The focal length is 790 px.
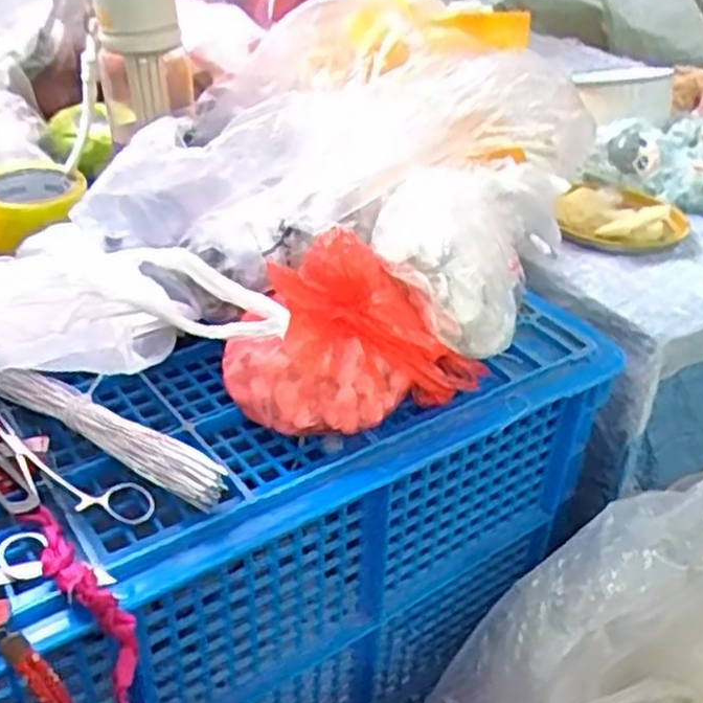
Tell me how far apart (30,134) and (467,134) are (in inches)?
18.65

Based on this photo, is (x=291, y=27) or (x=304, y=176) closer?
(x=304, y=176)

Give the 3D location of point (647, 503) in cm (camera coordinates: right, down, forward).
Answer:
(21.5, 11.1, 58.1)

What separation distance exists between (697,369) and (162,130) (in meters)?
0.482

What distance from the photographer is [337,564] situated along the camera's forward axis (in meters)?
0.537

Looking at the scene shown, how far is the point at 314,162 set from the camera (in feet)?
1.774

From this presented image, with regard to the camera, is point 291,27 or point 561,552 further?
point 291,27

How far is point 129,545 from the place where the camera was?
0.445m

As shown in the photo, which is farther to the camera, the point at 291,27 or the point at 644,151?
the point at 644,151

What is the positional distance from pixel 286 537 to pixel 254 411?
0.267 ft

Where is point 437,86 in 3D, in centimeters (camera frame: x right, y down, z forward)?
(6.0, -18.3, 54.8)

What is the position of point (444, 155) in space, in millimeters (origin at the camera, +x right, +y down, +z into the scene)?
(68, -144, 582)

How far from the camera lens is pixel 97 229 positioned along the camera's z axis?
54.8 cm

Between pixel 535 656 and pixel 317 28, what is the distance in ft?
1.656

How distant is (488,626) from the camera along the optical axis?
1.880 feet

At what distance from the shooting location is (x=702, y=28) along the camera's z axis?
1.439m

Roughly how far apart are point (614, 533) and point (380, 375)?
8.21 inches

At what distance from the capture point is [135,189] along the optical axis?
1.710 feet

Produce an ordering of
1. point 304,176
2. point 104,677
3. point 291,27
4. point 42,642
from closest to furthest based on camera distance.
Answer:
point 42,642 < point 104,677 < point 304,176 < point 291,27

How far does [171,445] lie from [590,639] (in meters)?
0.330

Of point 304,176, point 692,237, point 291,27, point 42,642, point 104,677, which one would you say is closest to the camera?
point 42,642

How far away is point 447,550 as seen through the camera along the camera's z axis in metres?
0.615

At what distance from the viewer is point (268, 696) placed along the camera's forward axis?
21.77 inches
